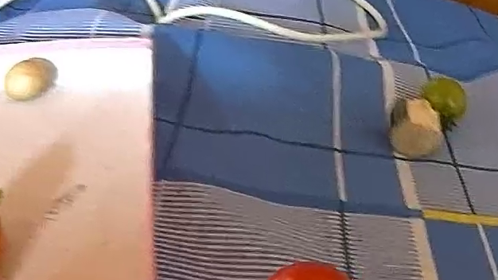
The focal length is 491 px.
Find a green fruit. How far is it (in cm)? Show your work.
Pixel: (444, 97)
Edges: (431, 77), (460, 119)
Size in the image = √((460 - 431)² + (119 - 77)²) = 51 px
Actual size ≈ 3.5 cm
Depth = focal length · actual size / size in the image = 491 · 3.5 / 51 = 33.7 cm
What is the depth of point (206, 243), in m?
0.22
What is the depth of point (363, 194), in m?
0.27
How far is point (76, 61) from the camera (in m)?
0.28
